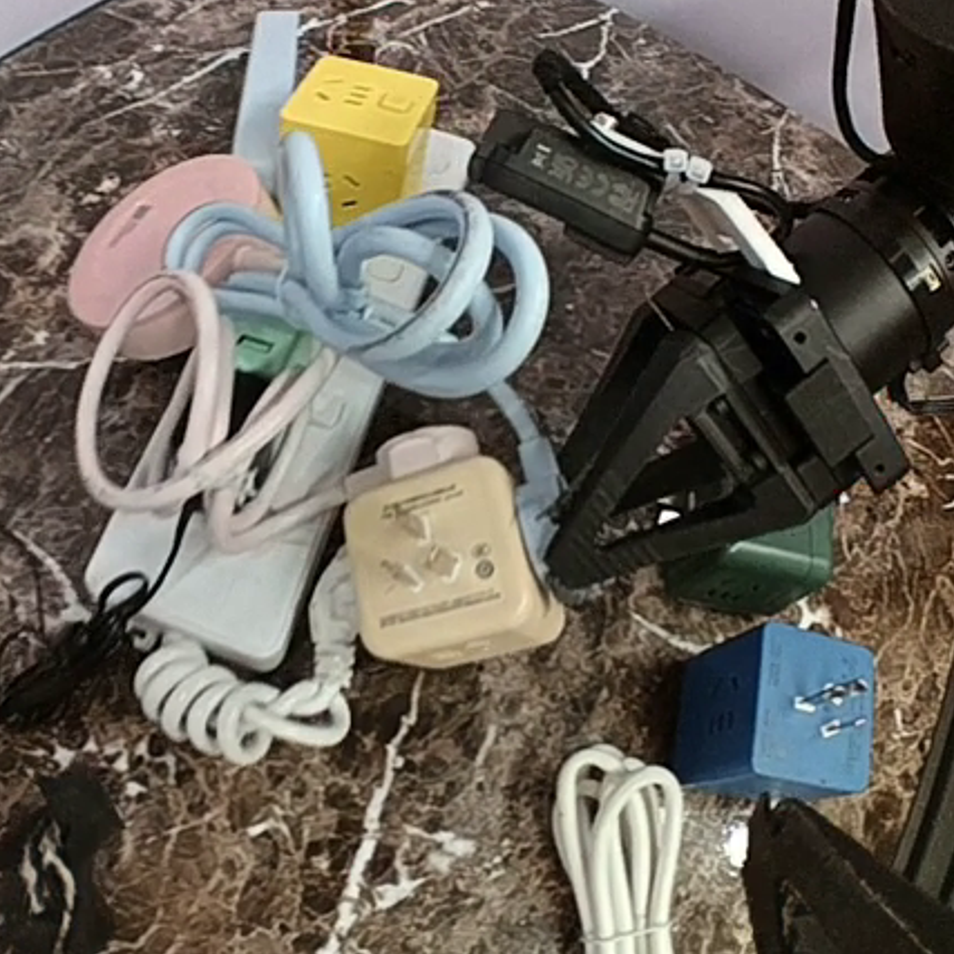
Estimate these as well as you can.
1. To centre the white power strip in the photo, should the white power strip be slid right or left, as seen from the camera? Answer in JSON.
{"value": "right"}
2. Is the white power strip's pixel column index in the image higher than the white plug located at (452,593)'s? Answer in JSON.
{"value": "no"}
